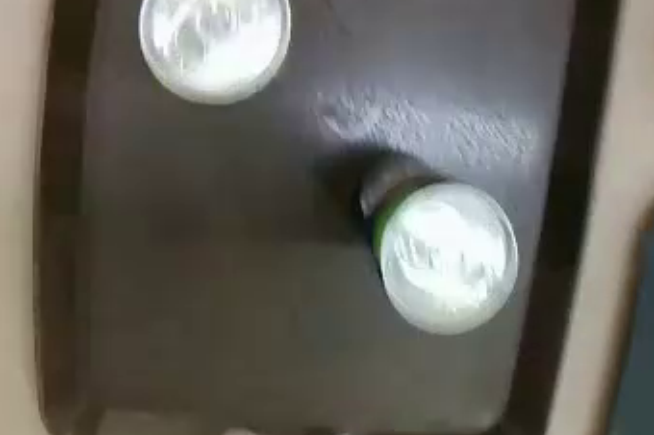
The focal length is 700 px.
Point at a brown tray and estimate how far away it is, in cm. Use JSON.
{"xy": [214, 305], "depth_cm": 36.4}
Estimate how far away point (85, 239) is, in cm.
34.0
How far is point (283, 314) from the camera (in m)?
0.373
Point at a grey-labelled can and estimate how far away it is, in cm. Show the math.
Location: (439, 233)
Endpoints: (375, 259), (508, 220)
Size in the image = √((508 - 375)² + (259 - 220)²) = 139 px
Real size ≈ 5.1 cm
Depth = focal length · real size / size in the image = 700 · 5.1 / 139 = 25.7 cm
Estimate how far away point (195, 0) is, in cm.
21.5
